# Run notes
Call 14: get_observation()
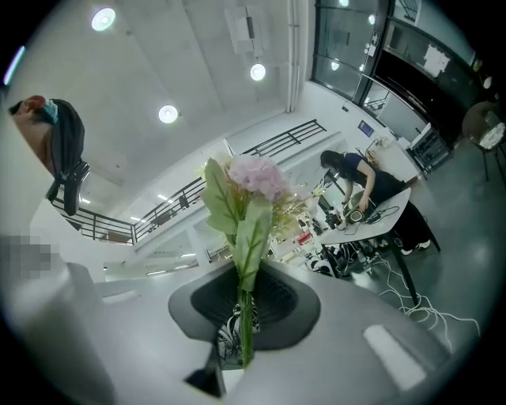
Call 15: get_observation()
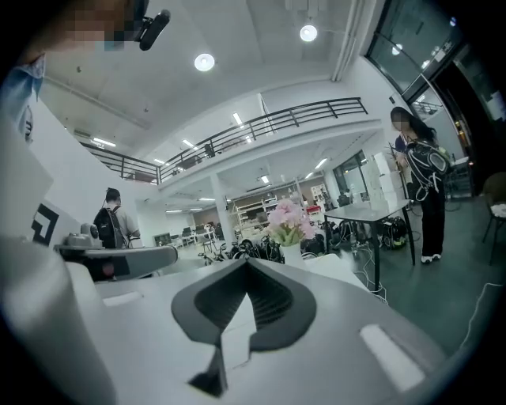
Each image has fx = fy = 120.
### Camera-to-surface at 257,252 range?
2.14 m

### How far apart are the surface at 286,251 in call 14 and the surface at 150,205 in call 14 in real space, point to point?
7.12 m

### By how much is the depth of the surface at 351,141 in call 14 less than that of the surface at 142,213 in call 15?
1.17 m

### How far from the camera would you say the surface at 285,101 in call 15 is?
3.08 m

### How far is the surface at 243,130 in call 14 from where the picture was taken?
4.04 m

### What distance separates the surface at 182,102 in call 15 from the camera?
3.24 m

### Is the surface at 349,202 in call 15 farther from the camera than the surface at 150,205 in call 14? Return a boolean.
False

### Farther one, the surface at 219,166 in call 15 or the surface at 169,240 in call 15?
The surface at 169,240 in call 15

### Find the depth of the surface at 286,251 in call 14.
2.38 m

